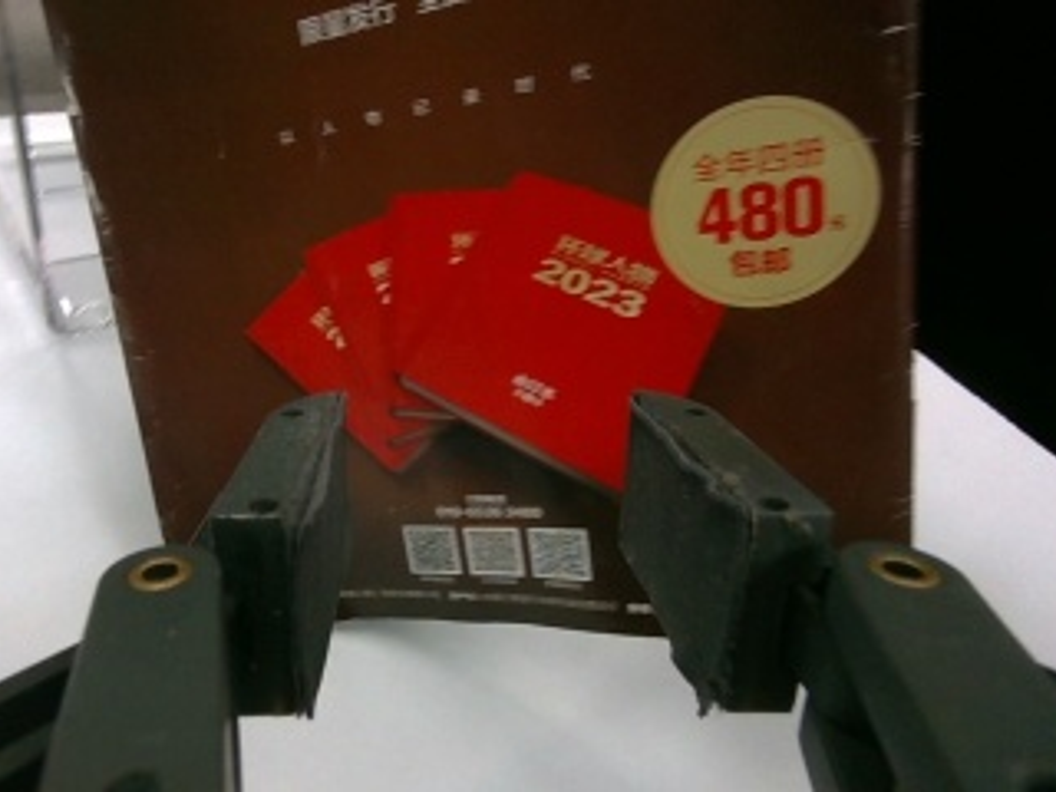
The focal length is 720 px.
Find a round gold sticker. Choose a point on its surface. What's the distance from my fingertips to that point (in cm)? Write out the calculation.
Where the fingertips would meet: at (492, 443), depth: about 11.4 cm
Round gold sticker: at (763, 196), depth: about 16.6 cm
Forward = object depth - fingertip depth = 16.6 - 11.4 = 5.2 cm
Right of the fingertips: about 6.8 cm
Down from the fingertips: about -5.4 cm
Total distance = sqrt(forward^2 + right^2 + down^2) = sqrt(5.2^2 + 6.8^2 + (-5.4)^2) = 10.1 cm
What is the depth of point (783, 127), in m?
0.160
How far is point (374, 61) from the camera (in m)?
0.186
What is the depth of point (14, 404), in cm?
26.8
